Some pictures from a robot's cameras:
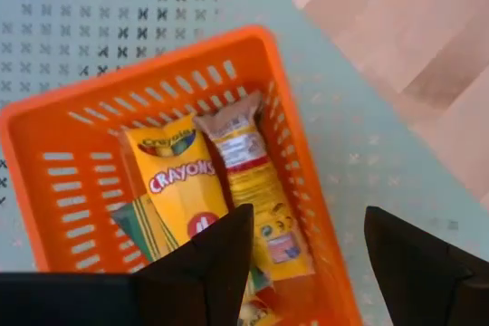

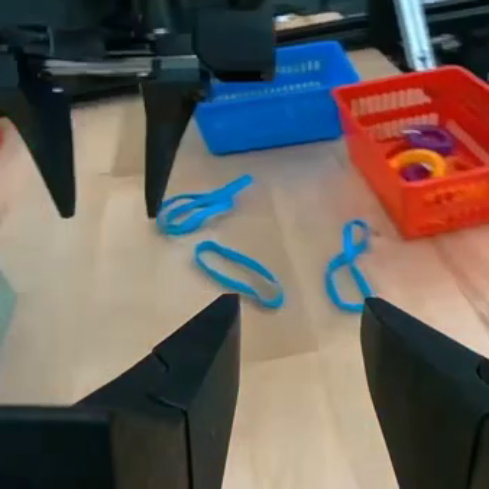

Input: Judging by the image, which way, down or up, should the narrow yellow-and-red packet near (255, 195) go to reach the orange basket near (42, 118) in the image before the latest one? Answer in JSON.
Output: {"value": "up"}
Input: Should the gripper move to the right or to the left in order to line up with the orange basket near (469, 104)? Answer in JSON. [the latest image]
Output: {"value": "right"}
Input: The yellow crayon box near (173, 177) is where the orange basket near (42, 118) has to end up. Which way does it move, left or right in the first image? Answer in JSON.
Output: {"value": "right"}
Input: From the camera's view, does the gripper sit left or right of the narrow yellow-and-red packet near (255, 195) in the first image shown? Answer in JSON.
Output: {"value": "right"}
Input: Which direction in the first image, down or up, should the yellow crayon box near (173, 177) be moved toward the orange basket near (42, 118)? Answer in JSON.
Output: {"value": "up"}
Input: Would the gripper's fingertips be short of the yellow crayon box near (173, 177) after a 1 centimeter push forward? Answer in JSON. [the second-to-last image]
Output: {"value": true}
